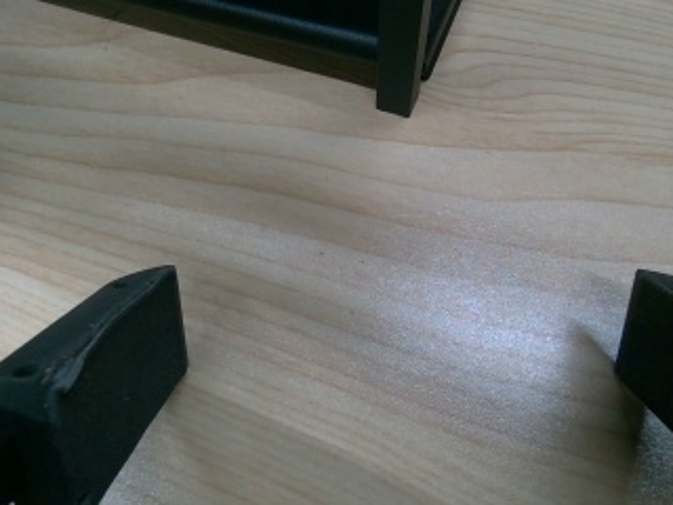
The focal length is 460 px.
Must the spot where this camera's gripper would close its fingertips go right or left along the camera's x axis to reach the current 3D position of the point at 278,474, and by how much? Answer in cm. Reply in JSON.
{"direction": "left", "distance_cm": 2.9}

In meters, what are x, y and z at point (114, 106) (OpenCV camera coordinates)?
(-0.086, -0.057, 0.182)

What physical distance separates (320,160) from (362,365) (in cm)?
7.2

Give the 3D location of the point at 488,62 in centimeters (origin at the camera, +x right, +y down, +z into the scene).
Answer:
(6.0, -7.4, 17.5)

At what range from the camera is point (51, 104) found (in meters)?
0.185

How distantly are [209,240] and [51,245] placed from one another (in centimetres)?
5.4

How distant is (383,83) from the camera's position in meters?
0.155

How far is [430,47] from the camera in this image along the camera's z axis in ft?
0.537

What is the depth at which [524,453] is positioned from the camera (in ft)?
0.380

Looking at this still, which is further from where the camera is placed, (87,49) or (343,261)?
(87,49)

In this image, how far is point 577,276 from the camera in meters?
0.134

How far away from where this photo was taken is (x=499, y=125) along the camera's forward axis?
16.1 cm

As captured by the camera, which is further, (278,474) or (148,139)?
(148,139)

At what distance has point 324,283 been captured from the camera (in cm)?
14.1

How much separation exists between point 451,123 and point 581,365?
0.300 ft

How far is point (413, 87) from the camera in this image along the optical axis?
0.500 ft

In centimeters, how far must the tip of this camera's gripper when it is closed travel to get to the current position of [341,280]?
3.2

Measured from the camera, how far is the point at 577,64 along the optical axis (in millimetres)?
172

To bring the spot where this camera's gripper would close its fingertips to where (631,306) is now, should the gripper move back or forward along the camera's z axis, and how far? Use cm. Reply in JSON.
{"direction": "back", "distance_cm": 2.4}

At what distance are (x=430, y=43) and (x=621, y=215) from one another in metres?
0.089

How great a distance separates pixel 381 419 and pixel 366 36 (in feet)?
0.398

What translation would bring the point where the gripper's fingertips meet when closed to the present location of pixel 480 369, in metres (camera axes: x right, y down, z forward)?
(0.026, 0.026, 0.014)

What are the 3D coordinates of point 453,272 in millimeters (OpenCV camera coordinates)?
(36, 6, 139)

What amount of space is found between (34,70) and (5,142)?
0.037 m

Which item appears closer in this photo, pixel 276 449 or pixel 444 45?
pixel 276 449
